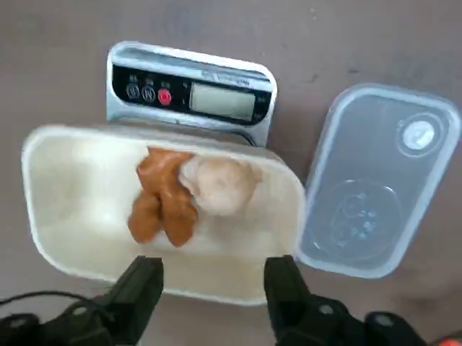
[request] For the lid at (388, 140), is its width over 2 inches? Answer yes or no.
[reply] Yes
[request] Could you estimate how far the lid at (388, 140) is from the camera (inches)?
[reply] 9.9 inches
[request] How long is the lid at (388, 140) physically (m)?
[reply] 0.193 meters
